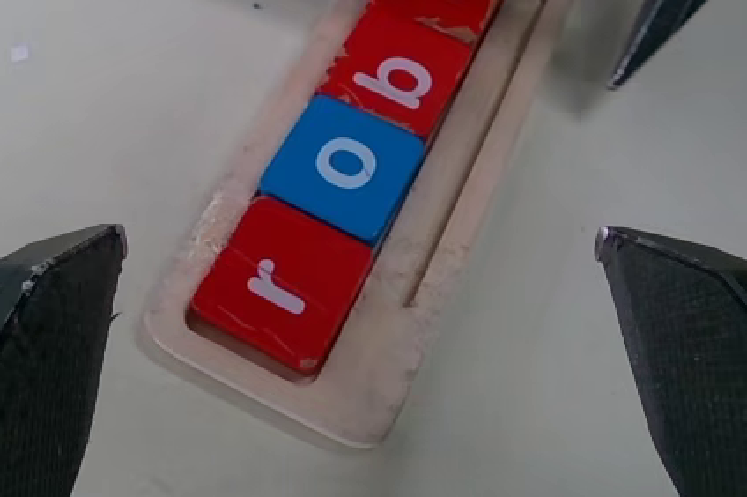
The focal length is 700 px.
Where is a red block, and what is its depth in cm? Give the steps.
Location: (282, 286)
Edges: (251, 345), (313, 220)
Apparent span = √((313 - 251)² + (345 - 220)²) = 140 px
Real span ≈ 3.2 cm
Depth = focal length × real span / apparent span = 700 × 3.2 / 140 = 16.0 cm
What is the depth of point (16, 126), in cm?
18.4
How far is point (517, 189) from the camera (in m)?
0.175
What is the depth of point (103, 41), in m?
0.197
